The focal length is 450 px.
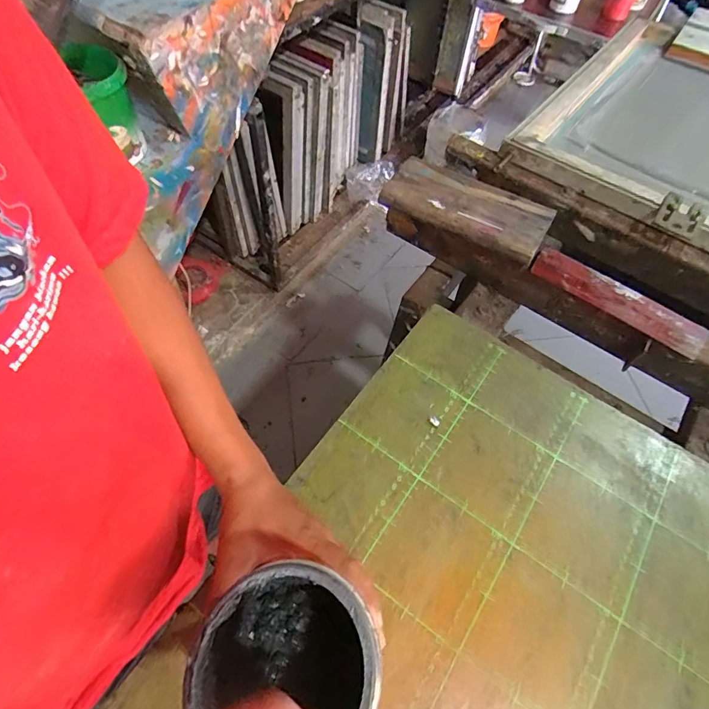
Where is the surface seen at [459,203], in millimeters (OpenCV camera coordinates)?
(128, -182, 538)

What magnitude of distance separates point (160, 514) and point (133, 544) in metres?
0.03

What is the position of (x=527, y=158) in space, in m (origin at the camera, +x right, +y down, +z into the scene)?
(0.235, -0.265, 0.599)

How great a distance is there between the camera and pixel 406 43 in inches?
62.51

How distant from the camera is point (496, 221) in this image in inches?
20.60

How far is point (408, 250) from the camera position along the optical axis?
1723 millimetres

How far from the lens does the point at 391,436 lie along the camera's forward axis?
0.45 m

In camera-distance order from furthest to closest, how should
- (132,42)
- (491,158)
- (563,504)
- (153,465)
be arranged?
(132,42) → (491,158) → (563,504) → (153,465)

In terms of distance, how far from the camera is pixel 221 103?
939mm

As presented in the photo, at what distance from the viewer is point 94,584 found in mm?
283

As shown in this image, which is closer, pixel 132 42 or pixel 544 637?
pixel 544 637

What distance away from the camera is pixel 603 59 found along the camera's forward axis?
2.520 ft

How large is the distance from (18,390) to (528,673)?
0.40 meters

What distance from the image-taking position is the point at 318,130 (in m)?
1.43

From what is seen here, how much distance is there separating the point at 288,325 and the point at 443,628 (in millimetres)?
1328

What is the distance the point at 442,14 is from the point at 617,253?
5.914 feet

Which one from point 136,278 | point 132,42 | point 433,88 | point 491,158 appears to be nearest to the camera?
point 136,278

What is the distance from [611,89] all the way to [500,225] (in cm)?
46.9

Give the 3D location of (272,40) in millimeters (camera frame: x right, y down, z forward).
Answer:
(-178, -687, 971)

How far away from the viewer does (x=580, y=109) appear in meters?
0.69

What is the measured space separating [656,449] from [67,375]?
52.1cm

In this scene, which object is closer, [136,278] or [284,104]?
[136,278]
